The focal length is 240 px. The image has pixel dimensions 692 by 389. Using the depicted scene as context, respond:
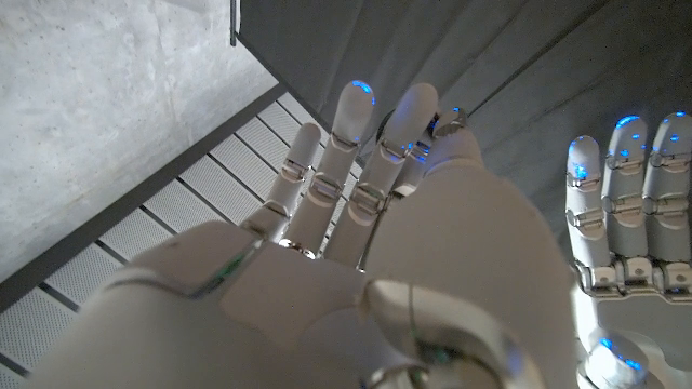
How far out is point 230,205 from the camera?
1.36 m

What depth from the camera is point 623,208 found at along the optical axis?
173 mm

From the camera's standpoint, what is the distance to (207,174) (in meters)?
1.35

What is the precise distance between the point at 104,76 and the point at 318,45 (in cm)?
63.4

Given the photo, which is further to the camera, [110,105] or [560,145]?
[110,105]

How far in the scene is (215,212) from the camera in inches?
52.09

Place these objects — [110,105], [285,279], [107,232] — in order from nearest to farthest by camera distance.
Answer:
[285,279]
[110,105]
[107,232]

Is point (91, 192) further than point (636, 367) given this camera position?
Yes

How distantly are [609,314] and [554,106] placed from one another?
1.696 feet

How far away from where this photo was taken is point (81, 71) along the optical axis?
0.65 meters

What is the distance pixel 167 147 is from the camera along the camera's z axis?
117.7cm

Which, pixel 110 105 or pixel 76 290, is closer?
pixel 110 105

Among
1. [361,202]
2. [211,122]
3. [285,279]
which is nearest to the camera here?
[285,279]

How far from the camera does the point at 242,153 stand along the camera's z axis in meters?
1.47

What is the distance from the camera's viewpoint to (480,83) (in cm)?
58.1

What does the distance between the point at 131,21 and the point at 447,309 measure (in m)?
1.00

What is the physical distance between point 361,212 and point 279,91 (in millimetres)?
1828

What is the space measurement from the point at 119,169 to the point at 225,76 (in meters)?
0.59

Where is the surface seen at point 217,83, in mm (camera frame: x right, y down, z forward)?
(-639, -534, 1163)

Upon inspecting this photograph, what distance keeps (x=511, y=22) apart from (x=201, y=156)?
1462mm

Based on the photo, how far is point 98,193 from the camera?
3.317 ft

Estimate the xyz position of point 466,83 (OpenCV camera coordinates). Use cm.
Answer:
(28.9, -27.3, 59.5)

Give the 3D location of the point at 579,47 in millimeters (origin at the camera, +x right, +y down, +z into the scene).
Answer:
(441, -278, 462)
